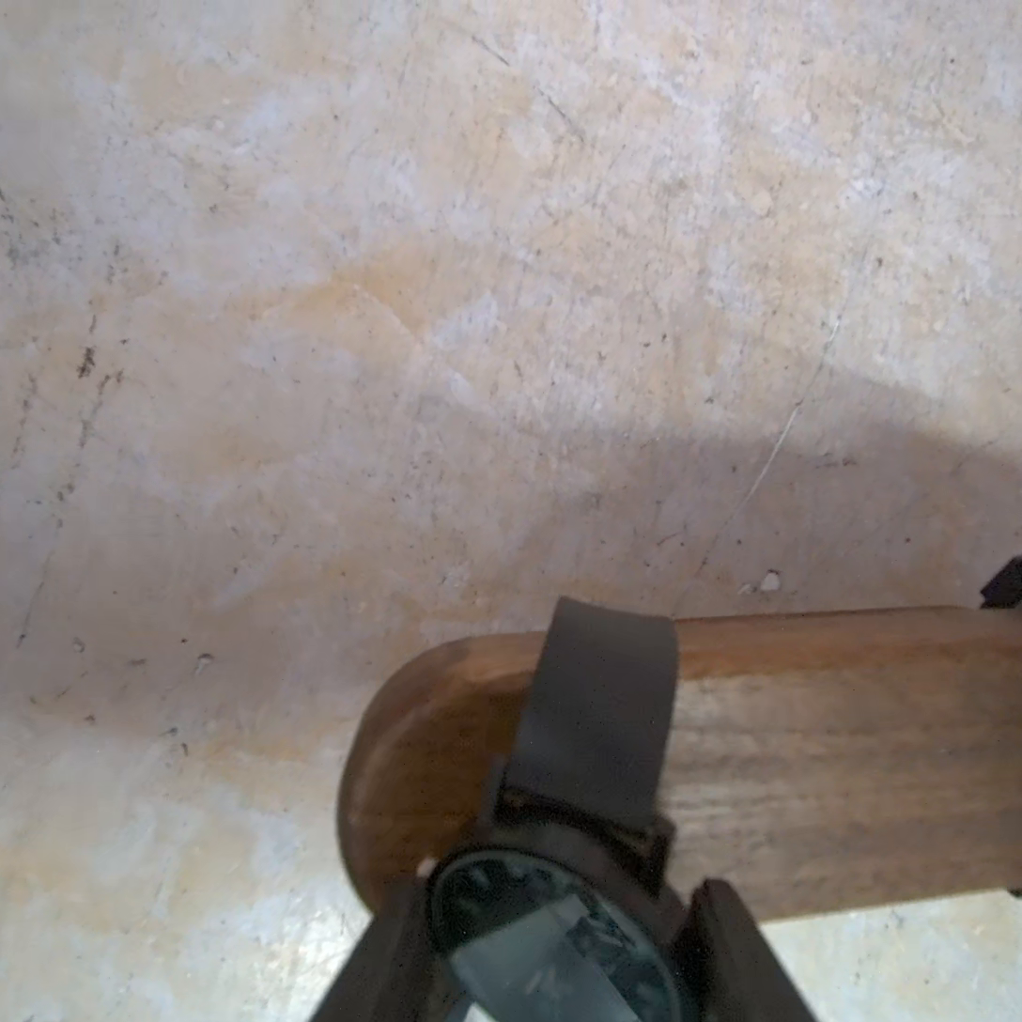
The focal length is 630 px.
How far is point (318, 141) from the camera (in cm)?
19.1
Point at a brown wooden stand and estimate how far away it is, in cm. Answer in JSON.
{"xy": [864, 749], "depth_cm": 11.0}
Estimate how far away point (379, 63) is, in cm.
19.7
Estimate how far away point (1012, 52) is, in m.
0.238
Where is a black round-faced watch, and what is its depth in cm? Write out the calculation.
Position in the image: (558, 913)
Edge pixels: (457, 847), (672, 837)
Span in pixels = √((672 − 457)² + (847 − 837)²) = 215 px
Actual span ≈ 2.9 cm
Depth = focal length × actual span / span in pixels = 630 × 2.9 / 215 = 8.5 cm
